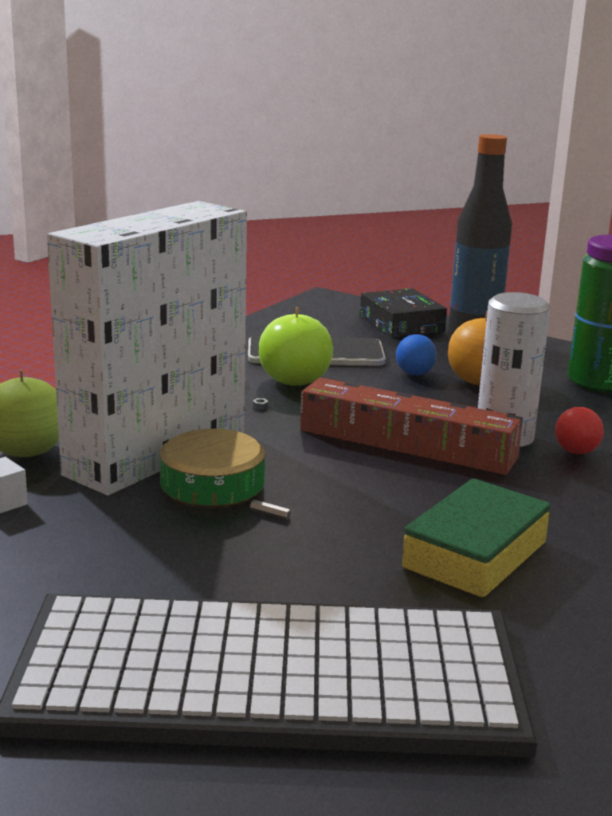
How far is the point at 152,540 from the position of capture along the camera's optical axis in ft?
2.693

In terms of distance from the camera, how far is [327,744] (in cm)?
60.9

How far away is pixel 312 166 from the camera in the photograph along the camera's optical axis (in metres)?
4.864

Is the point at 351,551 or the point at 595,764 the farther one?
the point at 351,551

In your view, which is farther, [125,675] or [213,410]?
[213,410]

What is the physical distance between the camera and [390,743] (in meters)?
0.608

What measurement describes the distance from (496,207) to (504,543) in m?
0.531

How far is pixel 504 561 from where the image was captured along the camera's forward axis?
0.775m

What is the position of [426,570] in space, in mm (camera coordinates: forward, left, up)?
(782, -86, -115)

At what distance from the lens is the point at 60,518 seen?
0.848 metres

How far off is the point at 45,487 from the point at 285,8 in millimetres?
4048

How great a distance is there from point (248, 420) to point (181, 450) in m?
0.158

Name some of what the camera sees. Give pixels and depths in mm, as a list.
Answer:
- bottle (481, 237): 1196 mm
- box (146, 336): 871 mm

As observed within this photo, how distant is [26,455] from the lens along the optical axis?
0.930m

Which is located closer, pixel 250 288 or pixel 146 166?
pixel 250 288

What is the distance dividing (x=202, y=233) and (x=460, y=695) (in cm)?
43.6

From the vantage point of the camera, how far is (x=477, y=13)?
4.892m

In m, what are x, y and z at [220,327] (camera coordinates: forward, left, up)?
(0.941, 0.073, 0.069)
